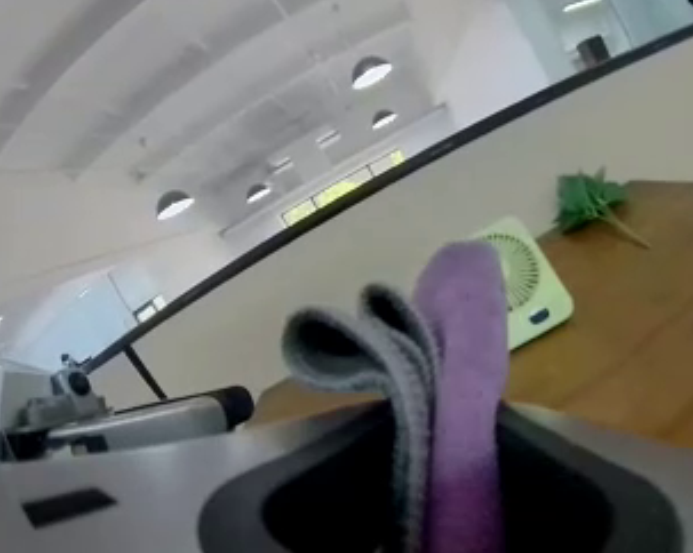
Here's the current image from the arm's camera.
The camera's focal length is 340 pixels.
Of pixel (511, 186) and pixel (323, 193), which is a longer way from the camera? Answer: I think pixel (323, 193).
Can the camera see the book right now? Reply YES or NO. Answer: NO
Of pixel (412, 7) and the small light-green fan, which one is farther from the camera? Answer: Pixel (412, 7), it's more distant.
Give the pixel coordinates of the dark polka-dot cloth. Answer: This photo doesn't show any dark polka-dot cloth.
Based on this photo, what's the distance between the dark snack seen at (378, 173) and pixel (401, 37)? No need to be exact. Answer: I can't spot any dark snack.
